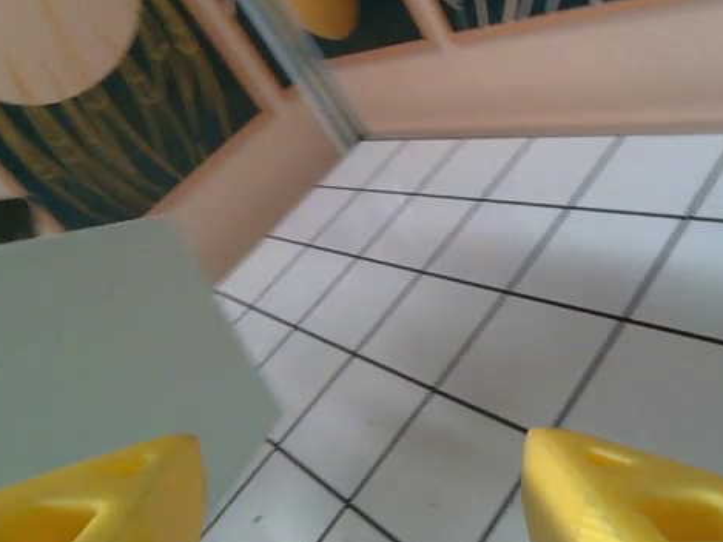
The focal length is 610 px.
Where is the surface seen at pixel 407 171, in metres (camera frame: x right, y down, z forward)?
(0.055, -0.119, 0.727)

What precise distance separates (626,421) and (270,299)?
415 mm

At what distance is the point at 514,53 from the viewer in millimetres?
619

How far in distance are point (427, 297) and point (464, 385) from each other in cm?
11.1

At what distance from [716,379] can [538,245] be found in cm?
18.8

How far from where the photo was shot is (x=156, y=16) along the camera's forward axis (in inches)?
29.46

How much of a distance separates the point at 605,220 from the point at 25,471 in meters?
0.45

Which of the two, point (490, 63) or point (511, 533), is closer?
point (511, 533)

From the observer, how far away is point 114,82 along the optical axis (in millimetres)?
734

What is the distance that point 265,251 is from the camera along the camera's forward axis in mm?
772

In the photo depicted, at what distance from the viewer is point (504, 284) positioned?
497mm

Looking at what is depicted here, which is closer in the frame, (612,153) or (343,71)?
(612,153)

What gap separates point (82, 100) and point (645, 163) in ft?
2.04

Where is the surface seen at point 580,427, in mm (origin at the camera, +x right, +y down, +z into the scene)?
(131, 94, 373)

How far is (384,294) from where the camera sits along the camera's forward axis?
57.4 cm

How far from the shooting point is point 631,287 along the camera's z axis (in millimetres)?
427

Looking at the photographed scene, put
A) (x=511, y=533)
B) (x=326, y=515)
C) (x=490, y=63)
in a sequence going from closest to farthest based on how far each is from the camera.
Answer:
(x=511, y=533), (x=326, y=515), (x=490, y=63)

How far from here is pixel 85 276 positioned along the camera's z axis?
0.19 metres

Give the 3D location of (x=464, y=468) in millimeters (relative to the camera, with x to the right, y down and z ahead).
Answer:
(66, 126, 395)

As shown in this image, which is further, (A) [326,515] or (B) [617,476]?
(A) [326,515]

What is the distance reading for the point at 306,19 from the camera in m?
0.81

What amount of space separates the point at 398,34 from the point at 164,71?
12.00 inches

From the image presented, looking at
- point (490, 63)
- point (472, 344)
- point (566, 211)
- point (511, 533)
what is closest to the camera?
point (511, 533)
